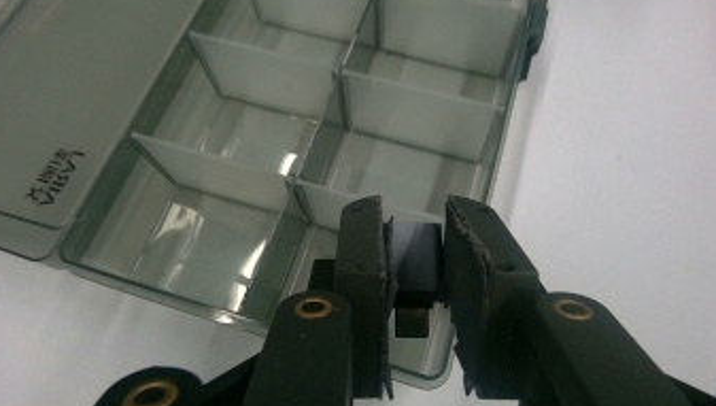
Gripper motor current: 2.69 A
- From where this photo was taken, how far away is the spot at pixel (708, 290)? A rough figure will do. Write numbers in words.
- one hundred eighty millimetres
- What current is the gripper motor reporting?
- The gripper motor is reporting a current of 2.69 A.
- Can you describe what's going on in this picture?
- A black gripper with two jaws is holding a small dark object over a translucent plastic organizer box. The box's lid is open and the compartments that can be seen clearly look empty. Everything rests on a plain white surface.
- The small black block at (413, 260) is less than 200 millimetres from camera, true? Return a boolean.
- true
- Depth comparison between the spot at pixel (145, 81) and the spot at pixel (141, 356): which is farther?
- the spot at pixel (145, 81)
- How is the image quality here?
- A bit soft and grainy, with dim lighting
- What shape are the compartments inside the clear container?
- The compartments are rectangular.
